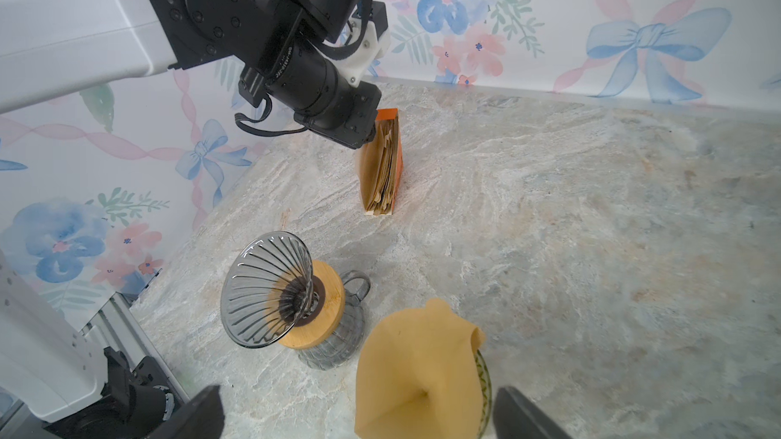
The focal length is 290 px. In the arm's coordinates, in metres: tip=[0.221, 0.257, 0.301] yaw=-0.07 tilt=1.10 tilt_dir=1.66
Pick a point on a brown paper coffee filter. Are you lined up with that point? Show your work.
Brown paper coffee filter: at (419, 399)
Spot straight below the gripper: (415, 427)
Gap right in the picture ≈ -0.002 m
Gap up in the picture ≈ 0.023 m
Picture right, in the arm's axes = (cos(yaw), sin(yaw)) = (cos(-0.07), sin(-0.07)) = (0.998, -0.070)
Picture up, in the arm's axes = (-sin(yaw), cos(yaw)) = (0.070, 0.998)
Move = gap right × picture right + gap up × picture up = -0.002 × (0.998, -0.070) + 0.023 × (0.070, 0.998) = (0.000, 0.023) m
Goal = tip + move = (0.221, 0.257) + (0.000, 0.023) = (0.221, 0.280) m
Distance to move = √(0.000² + 0.023²) = 0.023 m
Lined up (within 0.02 m)? 0.023 ≥ 0.02, so no
